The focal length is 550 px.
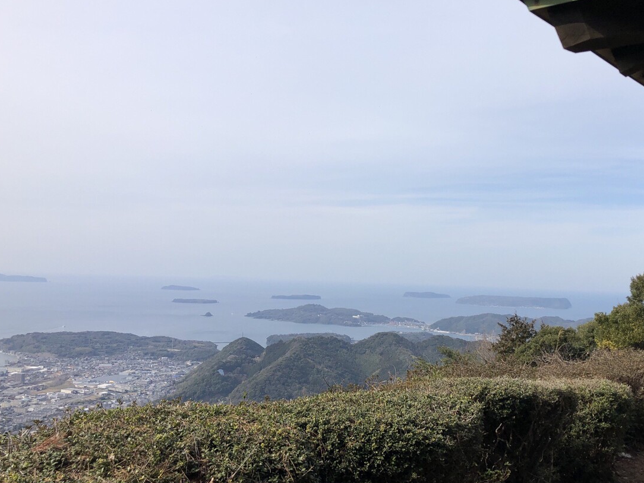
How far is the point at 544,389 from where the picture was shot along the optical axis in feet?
17.9

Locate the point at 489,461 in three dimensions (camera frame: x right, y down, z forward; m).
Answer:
(1.57, 2.05, 5.06)

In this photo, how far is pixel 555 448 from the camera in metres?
5.62

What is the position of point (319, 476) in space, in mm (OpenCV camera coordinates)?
(-7, 1394, 3314)

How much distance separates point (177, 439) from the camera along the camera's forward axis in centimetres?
286

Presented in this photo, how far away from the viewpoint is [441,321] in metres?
65.4

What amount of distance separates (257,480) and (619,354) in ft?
29.1

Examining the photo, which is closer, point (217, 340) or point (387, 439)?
point (387, 439)

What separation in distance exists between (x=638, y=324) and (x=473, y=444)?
16833 millimetres

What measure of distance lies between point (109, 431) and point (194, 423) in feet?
1.42

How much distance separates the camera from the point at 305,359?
21.7 m

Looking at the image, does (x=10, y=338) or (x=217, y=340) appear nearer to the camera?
(x=10, y=338)

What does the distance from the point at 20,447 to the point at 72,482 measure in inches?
26.2

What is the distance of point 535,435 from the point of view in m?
5.38

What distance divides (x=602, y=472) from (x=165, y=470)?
20.0ft

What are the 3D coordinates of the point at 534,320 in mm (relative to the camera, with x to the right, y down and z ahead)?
(7542, 2803, 19089)

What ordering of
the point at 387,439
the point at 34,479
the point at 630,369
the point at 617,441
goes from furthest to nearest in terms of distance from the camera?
the point at 630,369, the point at 617,441, the point at 387,439, the point at 34,479

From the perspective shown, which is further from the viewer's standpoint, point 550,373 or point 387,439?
point 550,373

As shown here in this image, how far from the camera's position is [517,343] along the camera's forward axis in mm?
18768

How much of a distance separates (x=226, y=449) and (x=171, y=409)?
988 millimetres

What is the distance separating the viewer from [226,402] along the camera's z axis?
13.7ft

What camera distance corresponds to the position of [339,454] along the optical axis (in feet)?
11.3

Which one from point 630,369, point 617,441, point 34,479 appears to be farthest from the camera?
point 630,369
